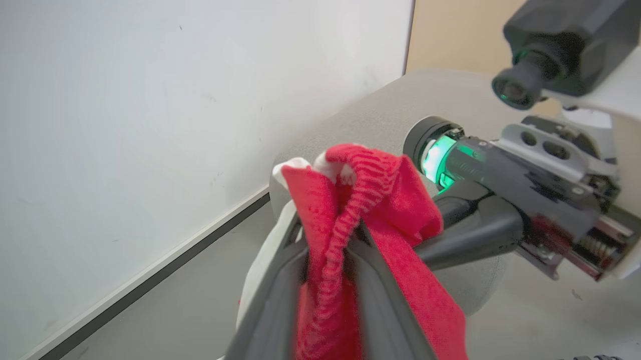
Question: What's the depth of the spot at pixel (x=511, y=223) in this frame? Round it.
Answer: about 12cm

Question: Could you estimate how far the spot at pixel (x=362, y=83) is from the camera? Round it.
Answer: about 112cm

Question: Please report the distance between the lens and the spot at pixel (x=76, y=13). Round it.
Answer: about 39cm

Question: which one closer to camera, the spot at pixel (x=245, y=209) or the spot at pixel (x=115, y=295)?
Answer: the spot at pixel (x=115, y=295)

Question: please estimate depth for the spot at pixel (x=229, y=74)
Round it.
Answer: about 64cm

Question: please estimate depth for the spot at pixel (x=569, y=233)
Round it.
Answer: about 11cm

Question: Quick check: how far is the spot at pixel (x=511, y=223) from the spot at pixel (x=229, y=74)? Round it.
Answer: about 70cm

